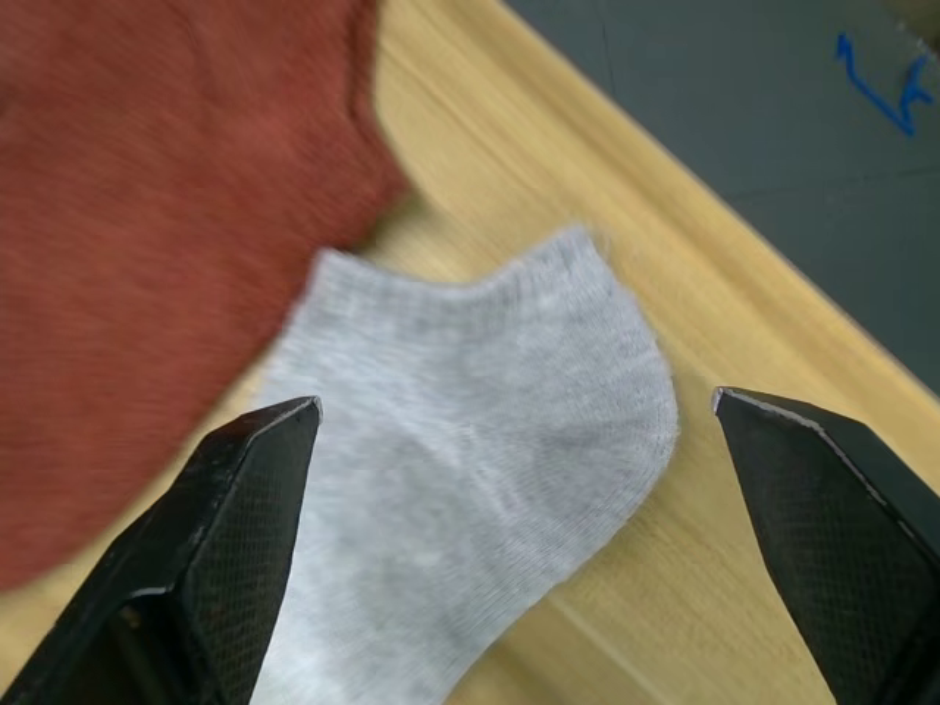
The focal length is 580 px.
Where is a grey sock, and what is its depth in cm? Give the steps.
Pixel: (470, 472)
Opposite edges: (464, 284), (464, 671)
Apparent span = 671 - 284 = 387 px
Real span ~ 9.6 cm
Distance from the camera = focal length * real span / apparent span = 580 * 9.6 / 387 = 14.4 cm
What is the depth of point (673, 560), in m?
0.144
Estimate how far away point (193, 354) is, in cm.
14.3
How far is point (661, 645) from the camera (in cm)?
14.4
